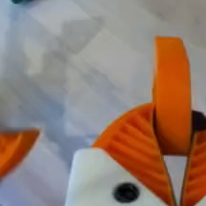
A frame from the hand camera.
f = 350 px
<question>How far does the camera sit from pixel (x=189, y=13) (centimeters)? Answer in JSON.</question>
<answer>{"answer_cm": 37.2}</answer>
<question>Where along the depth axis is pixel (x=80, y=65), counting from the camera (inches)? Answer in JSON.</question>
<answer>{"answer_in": 17.0}</answer>
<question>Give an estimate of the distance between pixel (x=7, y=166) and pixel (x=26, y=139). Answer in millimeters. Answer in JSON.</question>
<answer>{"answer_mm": 22}</answer>
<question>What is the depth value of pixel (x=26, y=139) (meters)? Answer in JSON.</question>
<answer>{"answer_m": 0.263}</answer>
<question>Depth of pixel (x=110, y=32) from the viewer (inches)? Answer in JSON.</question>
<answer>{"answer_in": 16.4}</answer>
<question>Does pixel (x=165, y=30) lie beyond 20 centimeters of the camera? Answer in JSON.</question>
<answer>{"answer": true}</answer>
